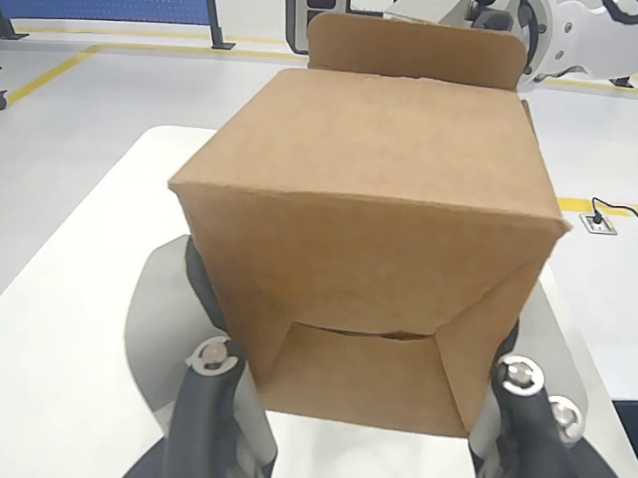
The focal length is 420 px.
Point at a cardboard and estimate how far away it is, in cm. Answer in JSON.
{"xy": [375, 219], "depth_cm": 8.0}
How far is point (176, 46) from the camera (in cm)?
285.0
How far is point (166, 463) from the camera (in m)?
0.072
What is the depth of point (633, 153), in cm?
218.5
